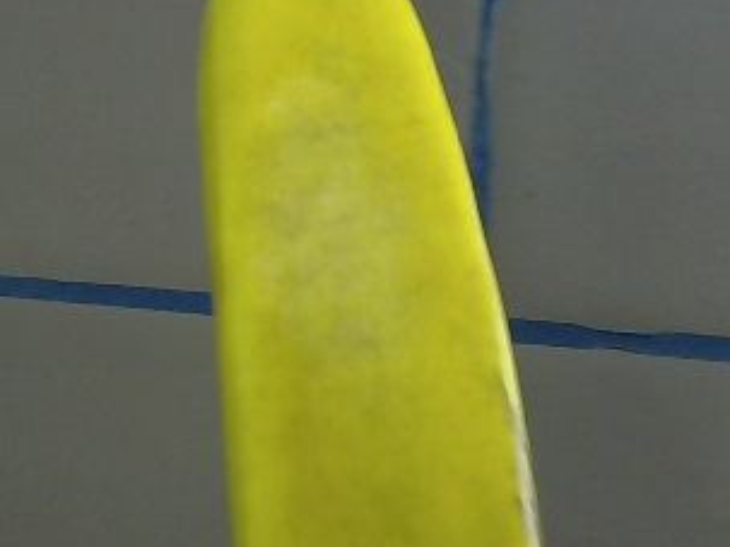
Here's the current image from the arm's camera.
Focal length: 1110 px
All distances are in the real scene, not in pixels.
Distance (the spot at pixel (189, 34), the spot at pixel (59, 196)):
9.8 centimeters
range the spot at pixel (25, 138) to the spot at pixel (471, 287):
43.0 centimeters
the spot at pixel (639, 78)–the spot at pixel (242, 249) distance:
35.0 centimeters
the spot at pixel (25, 138) or the spot at pixel (263, 444) farther away:
the spot at pixel (25, 138)
farther of the spot at pixel (471, 287) and the spot at pixel (639, 78):
the spot at pixel (639, 78)
estimated depth of the spot at pixel (59, 196):
52.2 centimeters
